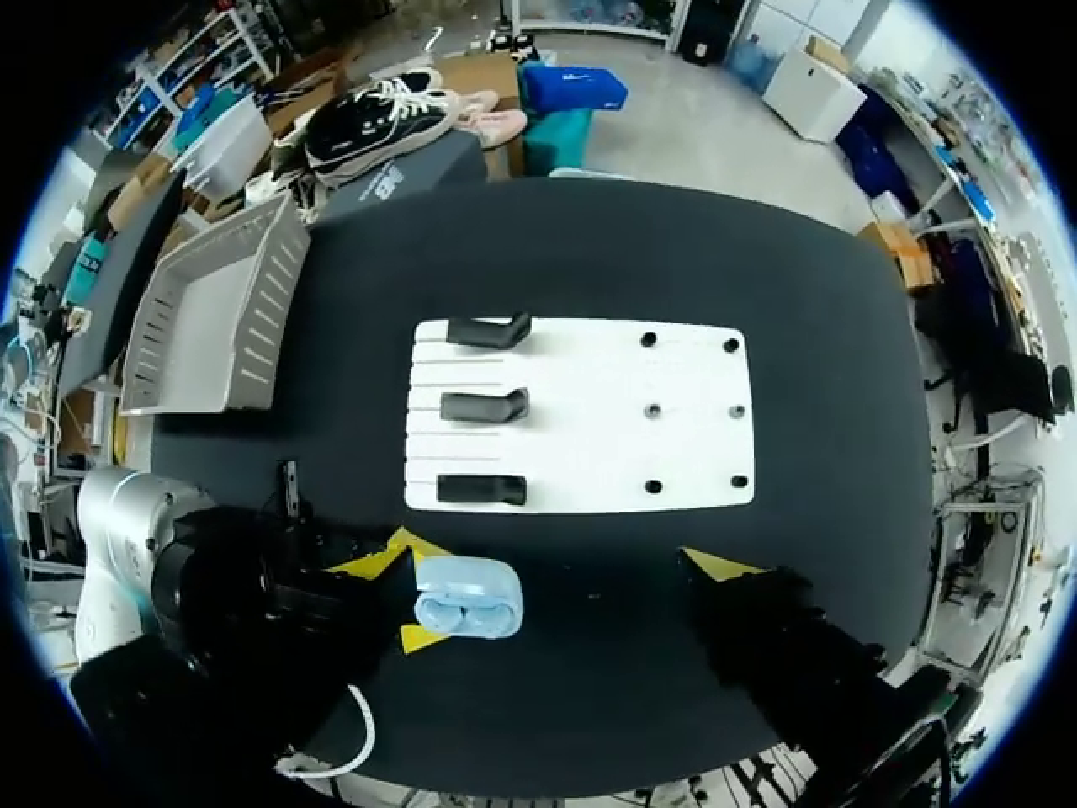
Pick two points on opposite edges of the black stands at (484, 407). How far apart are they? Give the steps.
True span: about 6.6 cm
Endpoints: (441, 410), (529, 404)
Span in the image = sqrt((529 - 441)^2 + (410 - 404)^2) = 88 px
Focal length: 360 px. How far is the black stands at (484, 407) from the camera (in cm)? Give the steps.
Distance from the camera = focal length * true span / span in the image = 360 * 6.6 / 88 = 27.0 cm
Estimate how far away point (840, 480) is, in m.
0.279
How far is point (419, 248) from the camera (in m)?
0.313
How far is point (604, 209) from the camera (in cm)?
31.8
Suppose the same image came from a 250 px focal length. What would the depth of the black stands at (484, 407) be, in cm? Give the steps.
Distance from the camera = focal length * true span / span in the image = 250 * 6.6 / 88 = 18.8 cm
